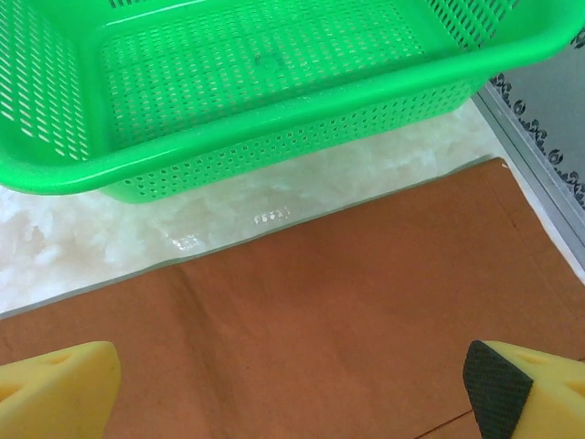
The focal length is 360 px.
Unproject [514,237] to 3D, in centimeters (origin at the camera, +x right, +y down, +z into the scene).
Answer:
(16.1, 1.0, 25.9)

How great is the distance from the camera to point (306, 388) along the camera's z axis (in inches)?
8.75

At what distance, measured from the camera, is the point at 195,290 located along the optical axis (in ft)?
0.807

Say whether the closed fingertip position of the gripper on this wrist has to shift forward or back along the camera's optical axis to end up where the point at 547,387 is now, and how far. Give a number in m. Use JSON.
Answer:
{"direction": "back", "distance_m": 0.027}

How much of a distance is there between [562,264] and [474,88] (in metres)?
0.140

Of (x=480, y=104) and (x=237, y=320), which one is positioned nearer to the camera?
(x=237, y=320)

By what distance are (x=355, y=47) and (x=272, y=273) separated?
220 mm

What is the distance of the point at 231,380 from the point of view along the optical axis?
0.735 feet

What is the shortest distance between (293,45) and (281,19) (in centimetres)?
3.4

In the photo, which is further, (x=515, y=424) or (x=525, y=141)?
(x=525, y=141)

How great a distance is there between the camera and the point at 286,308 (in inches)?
9.49

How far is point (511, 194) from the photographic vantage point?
0.893 ft

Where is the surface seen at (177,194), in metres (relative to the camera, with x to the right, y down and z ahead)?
(-0.087, -0.022, 0.273)

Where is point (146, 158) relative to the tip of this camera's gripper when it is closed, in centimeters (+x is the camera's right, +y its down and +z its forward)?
(-7.1, -6.6, 7.9)

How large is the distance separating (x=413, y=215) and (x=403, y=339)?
0.090 metres

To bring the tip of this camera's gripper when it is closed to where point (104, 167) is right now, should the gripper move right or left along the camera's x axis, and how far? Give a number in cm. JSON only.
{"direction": "left", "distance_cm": 9.0}

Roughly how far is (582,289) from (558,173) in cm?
13.1

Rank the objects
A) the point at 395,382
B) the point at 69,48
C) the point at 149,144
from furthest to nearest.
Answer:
the point at 69,48
the point at 395,382
the point at 149,144

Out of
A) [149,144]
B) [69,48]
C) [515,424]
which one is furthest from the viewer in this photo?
[69,48]

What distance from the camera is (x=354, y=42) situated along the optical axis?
1.074 ft

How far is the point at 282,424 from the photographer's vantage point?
21.4 cm

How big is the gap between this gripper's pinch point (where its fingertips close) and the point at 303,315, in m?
0.148

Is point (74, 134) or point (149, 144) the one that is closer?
point (149, 144)

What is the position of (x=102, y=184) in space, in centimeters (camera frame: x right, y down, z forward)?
(-9.3, -1.9, 17.4)

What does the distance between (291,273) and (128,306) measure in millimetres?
113

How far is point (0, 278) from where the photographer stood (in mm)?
250

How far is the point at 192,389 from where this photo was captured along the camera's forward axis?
22.2cm
